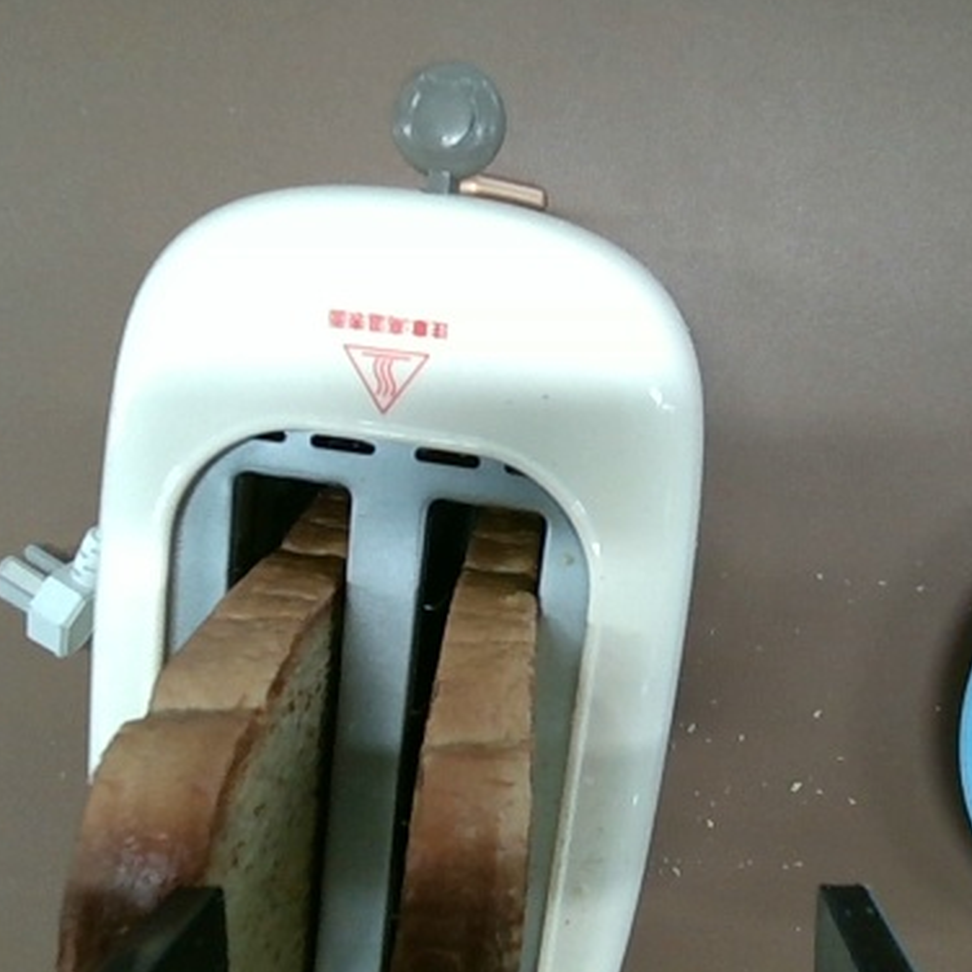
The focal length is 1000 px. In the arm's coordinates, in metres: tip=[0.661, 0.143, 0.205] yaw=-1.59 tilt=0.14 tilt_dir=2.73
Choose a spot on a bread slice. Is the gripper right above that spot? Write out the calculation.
Bread slice: at (456, 962)
Going straight down, the gripper lands at: (525, 907)
Gap right in the picture ≈ -0.008 m
Gap up in the picture ≈ 0.004 m
Picture right, in the arm's axes = (cos(yaw), sin(yaw)) = (cos(-1.59), sin(-1.59)) = (-0.019, -1.000)
Picture up, in the arm's axes = (-sin(yaw), cos(yaw)) = (1.000, -0.019)
Move = gap right * picture right + gap up * picture up = -0.008 * (-0.019, -1.000) + 0.004 * (1.000, -0.019) = (0.004, 0.008) m
Target = tip + move = (0.661, 0.143) + (0.004, 0.008) = (0.665, 0.151) m
Distance to move = sqrt(0.004^2 + 0.008^2) = 0.009 m
Lined up (within 0.02 m)? 0.009 < 0.02, so yes
